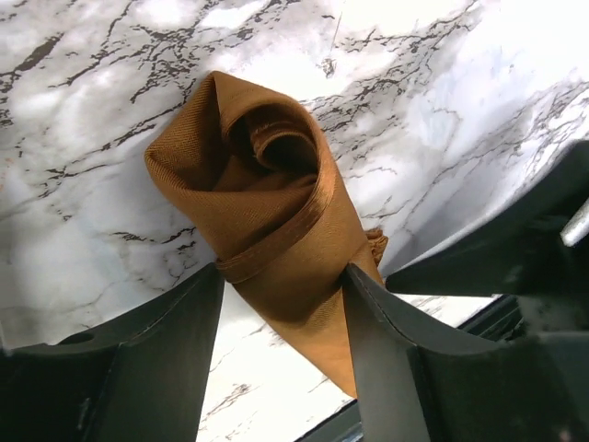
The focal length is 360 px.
### Does the hand's line of travel pass the cloth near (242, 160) at a distance of 20 millimeters or less?
No.

### please estimate depth for the cloth
124 millimeters.

